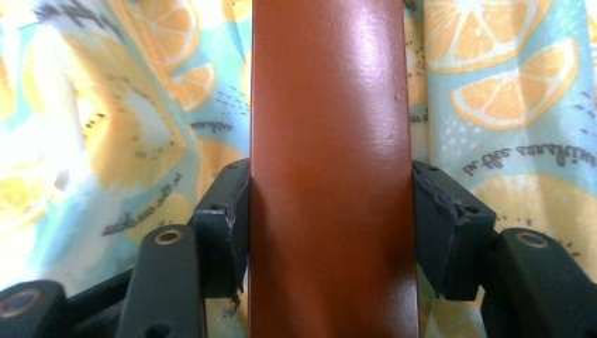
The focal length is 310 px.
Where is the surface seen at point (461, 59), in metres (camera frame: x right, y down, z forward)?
(0.056, -0.037, 0.104)

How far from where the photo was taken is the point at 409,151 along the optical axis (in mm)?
85

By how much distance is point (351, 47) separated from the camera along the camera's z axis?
8.8 cm

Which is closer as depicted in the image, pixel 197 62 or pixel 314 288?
pixel 314 288

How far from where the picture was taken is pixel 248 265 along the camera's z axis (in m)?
0.08

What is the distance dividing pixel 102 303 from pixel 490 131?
11.1 centimetres

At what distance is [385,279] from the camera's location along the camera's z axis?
3.08 inches

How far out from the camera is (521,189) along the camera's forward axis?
85 millimetres

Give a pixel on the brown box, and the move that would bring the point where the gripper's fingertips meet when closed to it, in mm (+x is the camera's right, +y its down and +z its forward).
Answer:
(331, 141), offset (0, -14, -29)

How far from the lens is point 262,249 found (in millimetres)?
81

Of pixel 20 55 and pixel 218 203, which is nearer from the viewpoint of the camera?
pixel 218 203

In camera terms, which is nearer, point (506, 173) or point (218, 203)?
point (218, 203)

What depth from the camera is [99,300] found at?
0.198ft

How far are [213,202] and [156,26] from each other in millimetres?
117

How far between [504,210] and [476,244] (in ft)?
0.10

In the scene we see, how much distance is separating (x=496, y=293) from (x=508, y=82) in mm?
65

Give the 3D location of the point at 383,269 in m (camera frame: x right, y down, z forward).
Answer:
(0.022, 0.026, 0.079)

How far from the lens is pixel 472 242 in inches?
2.58
